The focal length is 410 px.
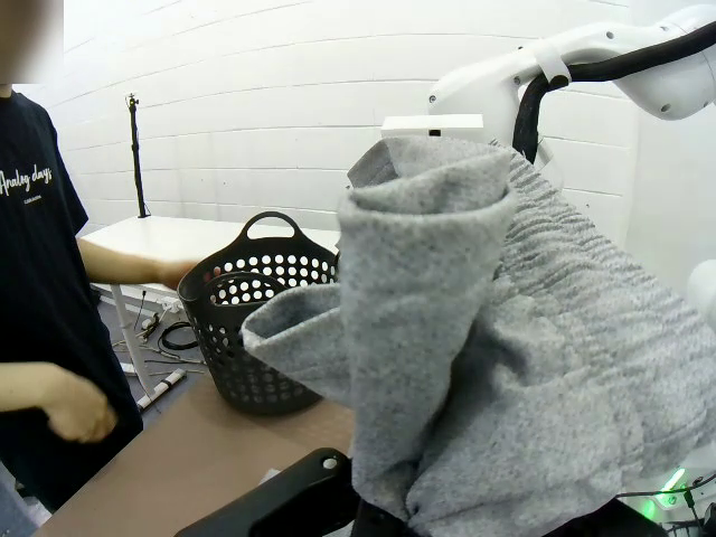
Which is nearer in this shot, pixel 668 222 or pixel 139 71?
pixel 668 222

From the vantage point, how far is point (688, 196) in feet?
4.022

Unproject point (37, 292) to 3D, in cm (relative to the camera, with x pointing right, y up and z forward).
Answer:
(-41.8, -2.5, 41.2)

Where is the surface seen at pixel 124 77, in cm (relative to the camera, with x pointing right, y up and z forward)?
(-136.2, 115.4, 190.7)

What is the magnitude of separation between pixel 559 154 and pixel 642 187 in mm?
378

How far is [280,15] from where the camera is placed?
1.532 meters

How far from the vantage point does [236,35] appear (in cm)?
162.4

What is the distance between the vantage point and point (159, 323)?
2343 mm

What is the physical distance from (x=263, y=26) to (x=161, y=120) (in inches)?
31.16

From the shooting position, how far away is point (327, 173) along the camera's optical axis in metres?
1.717

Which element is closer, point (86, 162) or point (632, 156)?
point (632, 156)

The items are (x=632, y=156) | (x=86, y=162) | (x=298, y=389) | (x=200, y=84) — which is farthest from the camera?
(x=86, y=162)

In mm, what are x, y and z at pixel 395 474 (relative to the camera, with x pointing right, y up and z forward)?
(9, -46, 84)

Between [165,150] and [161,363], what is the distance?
3.859 ft

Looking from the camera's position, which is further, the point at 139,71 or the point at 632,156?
the point at 139,71

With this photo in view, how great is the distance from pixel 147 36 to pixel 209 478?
2271 mm

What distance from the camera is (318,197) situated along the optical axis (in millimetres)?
1766

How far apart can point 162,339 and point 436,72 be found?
79.84 inches

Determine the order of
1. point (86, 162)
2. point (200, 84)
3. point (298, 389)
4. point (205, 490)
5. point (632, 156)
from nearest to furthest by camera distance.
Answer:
point (205, 490), point (298, 389), point (632, 156), point (200, 84), point (86, 162)

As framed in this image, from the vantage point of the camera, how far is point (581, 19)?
3.843 ft

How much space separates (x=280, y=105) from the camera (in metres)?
1.686

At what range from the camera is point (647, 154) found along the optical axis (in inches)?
49.10

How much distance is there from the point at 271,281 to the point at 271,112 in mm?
1307
